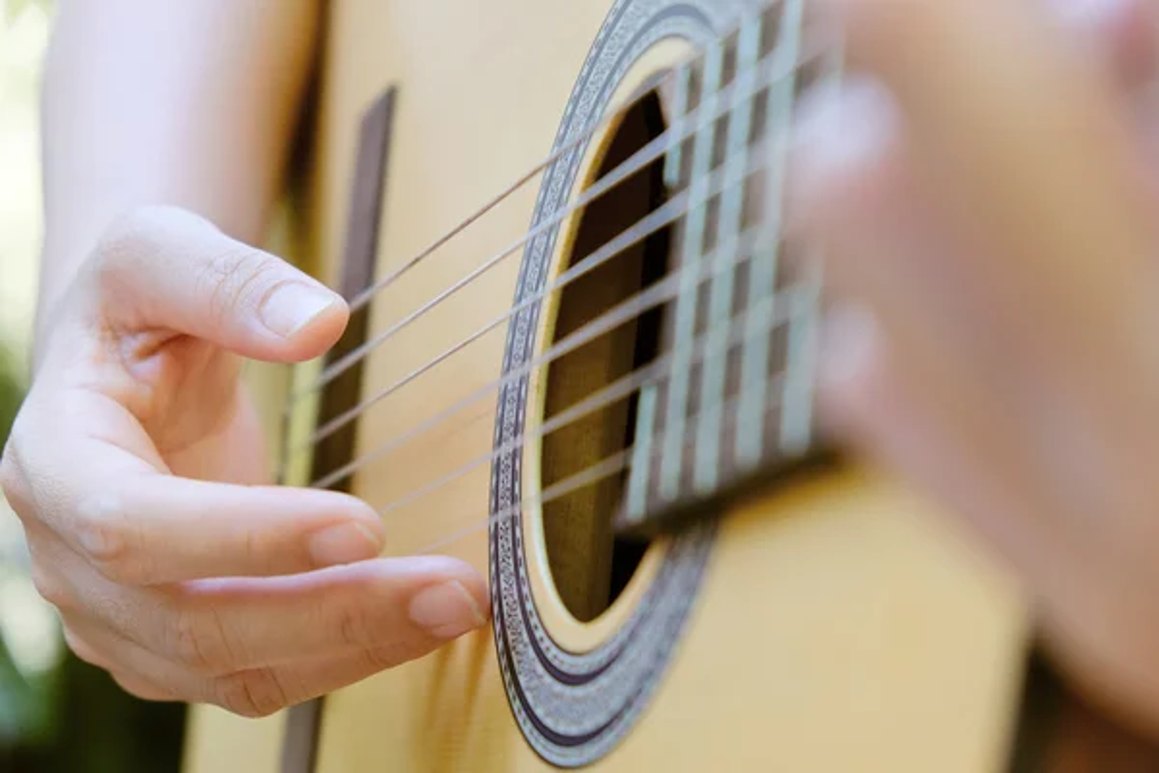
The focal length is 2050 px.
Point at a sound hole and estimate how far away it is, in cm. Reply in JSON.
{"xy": [599, 368], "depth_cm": 33.7}
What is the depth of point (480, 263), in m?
0.353
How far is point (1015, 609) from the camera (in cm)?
23.5
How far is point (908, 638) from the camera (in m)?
0.250
